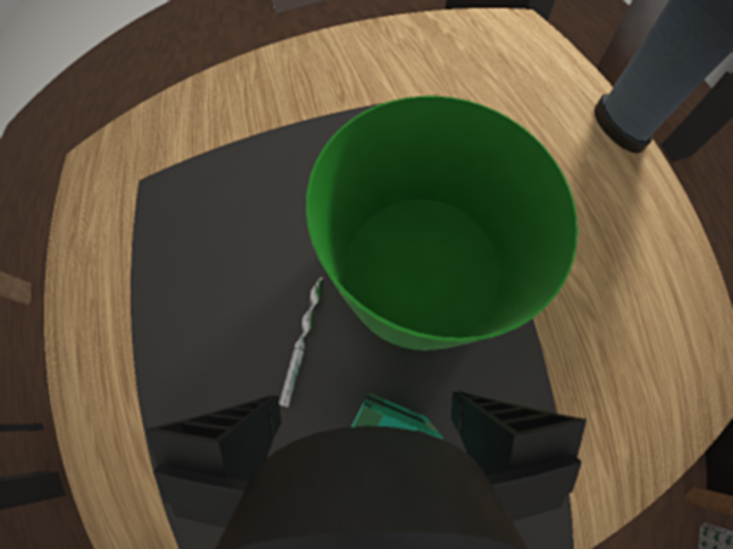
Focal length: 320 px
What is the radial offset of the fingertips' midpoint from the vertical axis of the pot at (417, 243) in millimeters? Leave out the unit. 107
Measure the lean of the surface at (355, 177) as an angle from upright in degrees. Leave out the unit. 1
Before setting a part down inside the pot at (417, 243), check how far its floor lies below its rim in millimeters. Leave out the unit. 119
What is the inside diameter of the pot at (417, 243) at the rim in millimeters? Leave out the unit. 135
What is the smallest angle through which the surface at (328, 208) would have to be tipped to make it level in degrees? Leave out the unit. 89
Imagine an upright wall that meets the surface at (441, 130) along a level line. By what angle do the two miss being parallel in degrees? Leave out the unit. 1
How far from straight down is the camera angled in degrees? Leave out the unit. 17
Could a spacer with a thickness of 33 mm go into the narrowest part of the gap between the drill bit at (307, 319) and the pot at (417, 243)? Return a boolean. False
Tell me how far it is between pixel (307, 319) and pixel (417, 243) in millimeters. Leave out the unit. 109
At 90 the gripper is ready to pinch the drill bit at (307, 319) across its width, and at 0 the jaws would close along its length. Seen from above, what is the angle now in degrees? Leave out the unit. 74
